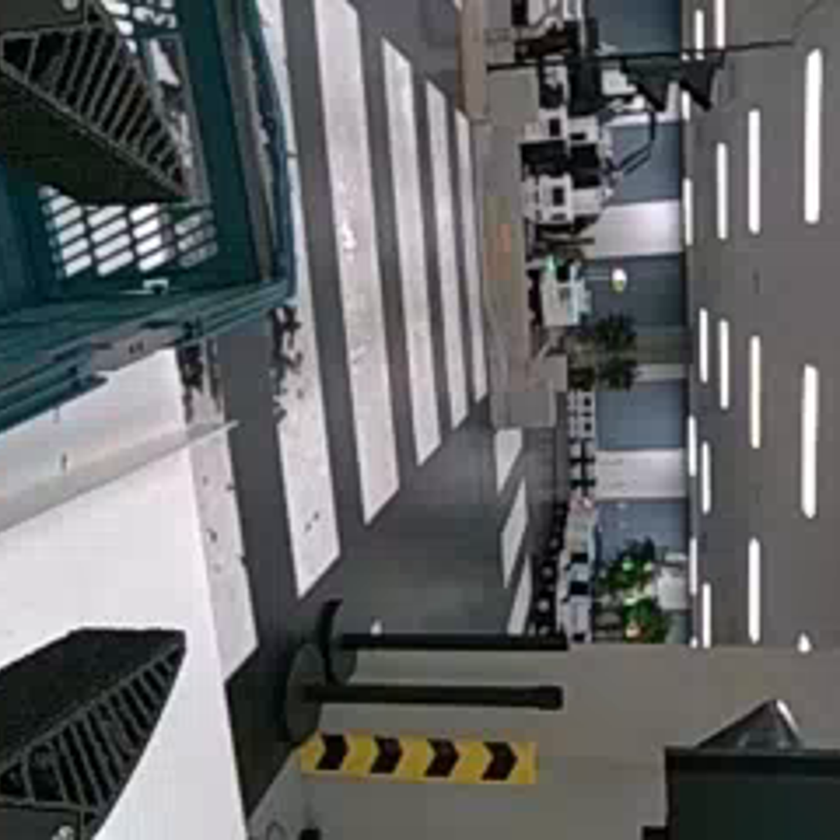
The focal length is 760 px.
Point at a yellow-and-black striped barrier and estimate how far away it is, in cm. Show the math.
Position in the image: (348, 757)
Edge pixels: (302, 755), (533, 765)
Span in pixels = √((533 − 302)² + (765 − 755)²) = 231 px
True span ≈ 76.7 cm
Depth = focal length × true span ÷ span in pixels = 760 × 76.7 ÷ 231 = 252.3 cm
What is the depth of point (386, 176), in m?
3.74
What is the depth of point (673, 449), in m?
12.16
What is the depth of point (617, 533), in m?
12.41
